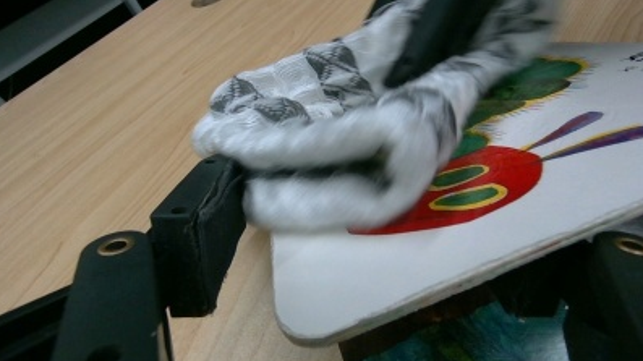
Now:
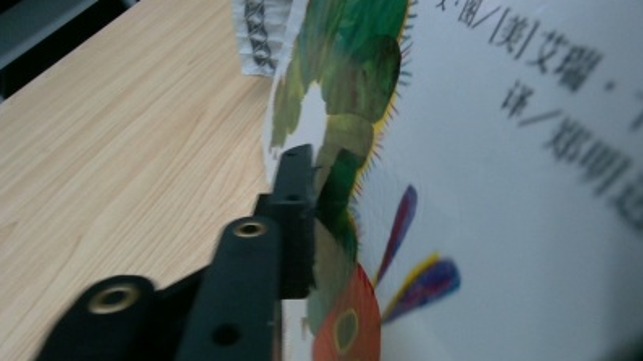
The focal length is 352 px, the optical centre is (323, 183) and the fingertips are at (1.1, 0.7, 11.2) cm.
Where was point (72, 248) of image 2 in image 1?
[51, 255]
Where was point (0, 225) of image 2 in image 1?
out of view
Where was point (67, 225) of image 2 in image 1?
[49, 231]
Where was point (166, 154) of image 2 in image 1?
[153, 162]
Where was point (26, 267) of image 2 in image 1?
[4, 274]
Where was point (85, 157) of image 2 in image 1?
[73, 163]
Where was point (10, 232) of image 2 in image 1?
out of view
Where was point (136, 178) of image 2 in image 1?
[122, 186]
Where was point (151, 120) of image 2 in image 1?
[142, 128]
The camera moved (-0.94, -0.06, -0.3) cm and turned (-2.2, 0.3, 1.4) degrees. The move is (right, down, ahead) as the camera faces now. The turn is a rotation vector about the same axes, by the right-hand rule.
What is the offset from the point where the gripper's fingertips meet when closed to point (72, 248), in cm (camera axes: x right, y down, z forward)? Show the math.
Same point in image 1: (51, 255)
Lens distortion: small
With the camera's turn undone = (51, 255) rotated by (2.2, -0.3, -1.4) degrees = (52, 248)
Disparity in x = 52 − 72 = -20 px
Pixels from centre = 52 − 323 = -271 px
Depth = (focal length × move right − pixels from centre × move ahead) / disparity = (352 × (-0.94) − (-271) × (-0.3)) / (-20) = (-330.88 − 81.3) / (-20) = -412.18 / (-20) = 20.6 cm
Right of the camera ≈ -14.9 cm
Down from the camera ≈ 3.8 cm
From the fingertips = (right, down, depth) − fingertips = (-14.9, 3.8, 20.6) − (1.1, 0.7, 11.2) = (-16.0, 3.1, 9.4) cm
Between the fingers? no
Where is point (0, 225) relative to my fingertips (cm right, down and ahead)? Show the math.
Same point in image 1: out of view, so can't triangulate
Depth ≈ 23.3 cm
Right of the camera ≈ -21.6 cm
Down from the camera ≈ 2.8 cm
From the fingertips = (right, down, depth) − fingertips = (-21.6, 2.8, 23.3) − (1.1, 0.7, 11.2) = (-22.7, 2.1, 12.1) cm
Between the fingers? no
